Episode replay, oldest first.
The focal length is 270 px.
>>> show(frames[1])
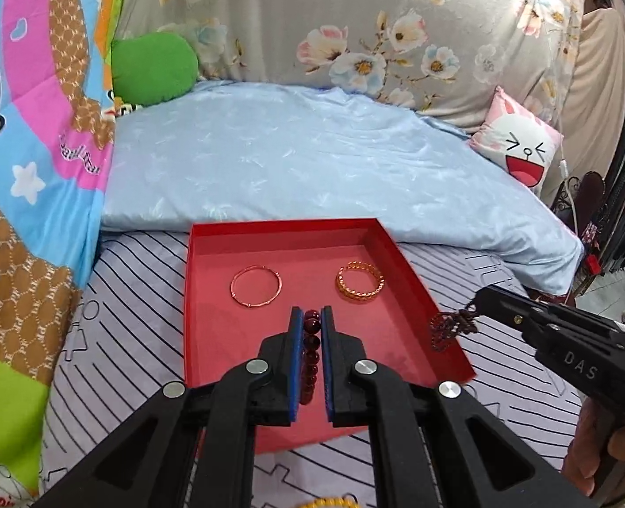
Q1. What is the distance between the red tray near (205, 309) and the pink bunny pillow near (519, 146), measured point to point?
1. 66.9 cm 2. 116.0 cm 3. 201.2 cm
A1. 2. 116.0 cm

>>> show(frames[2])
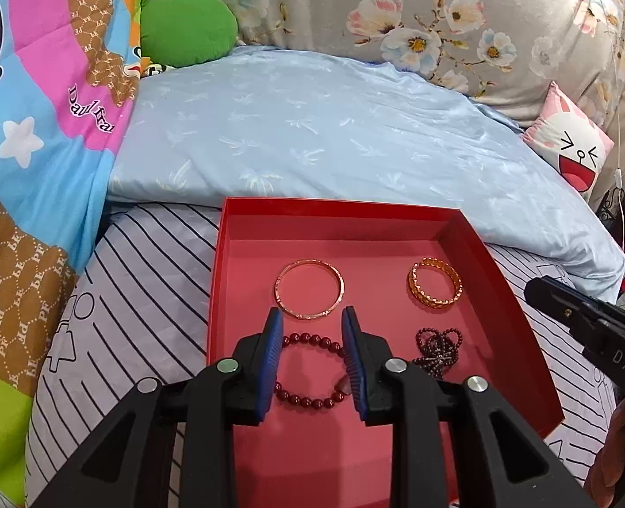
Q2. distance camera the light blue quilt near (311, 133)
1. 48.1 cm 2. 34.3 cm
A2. 2. 34.3 cm

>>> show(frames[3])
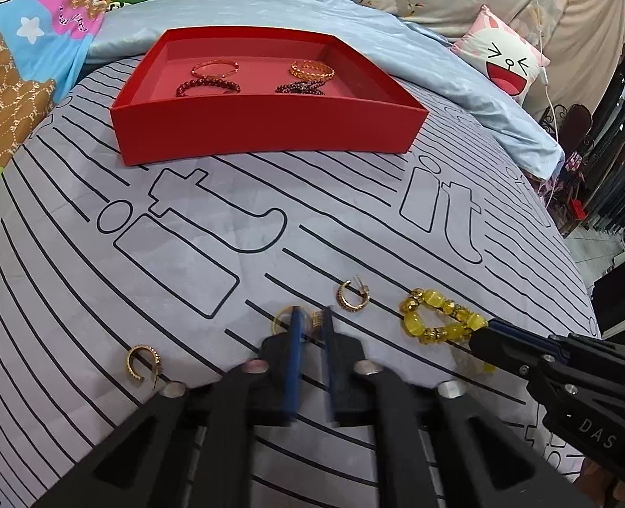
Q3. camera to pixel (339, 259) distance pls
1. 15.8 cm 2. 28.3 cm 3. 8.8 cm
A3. 1. 15.8 cm

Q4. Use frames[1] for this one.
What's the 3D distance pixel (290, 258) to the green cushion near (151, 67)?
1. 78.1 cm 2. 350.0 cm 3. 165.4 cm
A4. 1. 78.1 cm

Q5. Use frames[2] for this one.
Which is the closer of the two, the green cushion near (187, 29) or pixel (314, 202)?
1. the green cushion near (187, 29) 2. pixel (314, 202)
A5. 2. pixel (314, 202)

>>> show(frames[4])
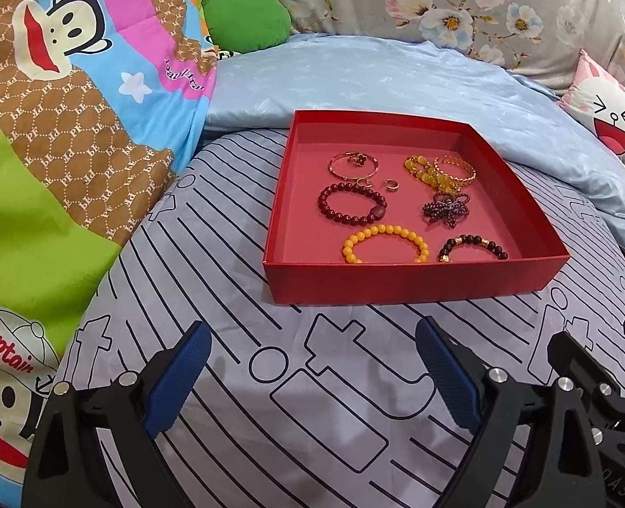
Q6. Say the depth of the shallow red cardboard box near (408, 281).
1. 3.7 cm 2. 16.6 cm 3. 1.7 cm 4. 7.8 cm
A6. 2. 16.6 cm

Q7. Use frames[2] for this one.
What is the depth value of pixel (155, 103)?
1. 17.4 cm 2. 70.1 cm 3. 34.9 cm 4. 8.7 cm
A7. 3. 34.9 cm

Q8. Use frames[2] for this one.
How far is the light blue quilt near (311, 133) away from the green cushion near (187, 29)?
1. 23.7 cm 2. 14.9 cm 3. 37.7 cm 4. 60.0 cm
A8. 4. 60.0 cm

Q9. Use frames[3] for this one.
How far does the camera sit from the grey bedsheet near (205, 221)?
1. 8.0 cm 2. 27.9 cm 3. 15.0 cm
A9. 3. 15.0 cm

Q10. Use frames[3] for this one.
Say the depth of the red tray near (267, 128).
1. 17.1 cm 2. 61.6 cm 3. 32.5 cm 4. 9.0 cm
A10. 1. 17.1 cm

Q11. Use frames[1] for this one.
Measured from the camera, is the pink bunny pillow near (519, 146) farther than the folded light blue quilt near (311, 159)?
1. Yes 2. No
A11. 1. Yes

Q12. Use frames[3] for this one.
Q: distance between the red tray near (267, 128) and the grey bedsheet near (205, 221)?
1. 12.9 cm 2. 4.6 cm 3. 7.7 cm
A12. 3. 7.7 cm

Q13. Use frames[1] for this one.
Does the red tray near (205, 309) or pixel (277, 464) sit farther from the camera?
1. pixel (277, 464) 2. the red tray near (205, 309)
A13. 2. the red tray near (205, 309)

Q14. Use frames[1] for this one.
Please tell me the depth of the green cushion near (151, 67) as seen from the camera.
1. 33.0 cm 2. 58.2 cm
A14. 2. 58.2 cm

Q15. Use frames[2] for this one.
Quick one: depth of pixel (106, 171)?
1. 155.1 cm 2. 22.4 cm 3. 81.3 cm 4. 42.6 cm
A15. 2. 22.4 cm

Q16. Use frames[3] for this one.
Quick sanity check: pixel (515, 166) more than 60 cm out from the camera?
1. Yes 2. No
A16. 2. No

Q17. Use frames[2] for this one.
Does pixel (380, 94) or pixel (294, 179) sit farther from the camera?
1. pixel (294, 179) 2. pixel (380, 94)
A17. 2. pixel (380, 94)

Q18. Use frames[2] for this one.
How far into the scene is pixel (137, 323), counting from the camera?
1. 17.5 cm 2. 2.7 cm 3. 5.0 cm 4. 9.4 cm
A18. 1. 17.5 cm

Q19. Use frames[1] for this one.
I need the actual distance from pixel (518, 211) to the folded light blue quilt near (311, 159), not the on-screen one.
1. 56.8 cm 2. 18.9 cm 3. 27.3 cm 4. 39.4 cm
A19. 1. 56.8 cm

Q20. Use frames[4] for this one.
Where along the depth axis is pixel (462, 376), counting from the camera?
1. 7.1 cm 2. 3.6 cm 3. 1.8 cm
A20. 1. 7.1 cm

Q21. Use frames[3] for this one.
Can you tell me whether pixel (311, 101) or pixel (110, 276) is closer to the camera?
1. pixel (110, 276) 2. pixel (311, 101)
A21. 1. pixel (110, 276)

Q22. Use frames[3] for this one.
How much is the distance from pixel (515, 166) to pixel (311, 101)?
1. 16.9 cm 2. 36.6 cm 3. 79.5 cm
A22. 2. 36.6 cm

